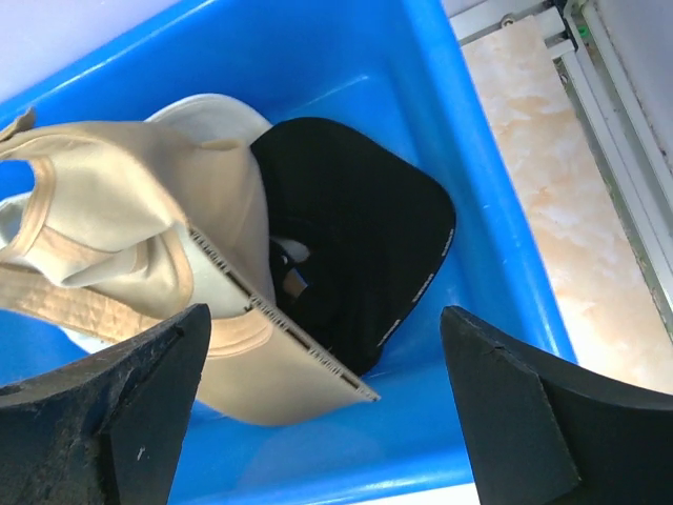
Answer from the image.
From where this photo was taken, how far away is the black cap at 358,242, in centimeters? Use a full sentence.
The z-distance from the camera to the black cap at 358,242 is 29.3 cm.
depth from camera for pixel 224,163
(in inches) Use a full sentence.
From where the picture was taken, pixel 224,163 is about 8.6 in away.
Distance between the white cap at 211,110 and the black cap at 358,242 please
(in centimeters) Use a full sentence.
Measured in 3D, the distance from the white cap at 211,110 to the black cap at 358,242 is 14.5 cm.
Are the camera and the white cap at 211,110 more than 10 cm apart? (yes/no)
yes
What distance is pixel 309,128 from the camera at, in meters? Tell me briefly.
Pixel 309,128 is at a depth of 0.320 m.
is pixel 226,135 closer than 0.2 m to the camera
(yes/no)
no
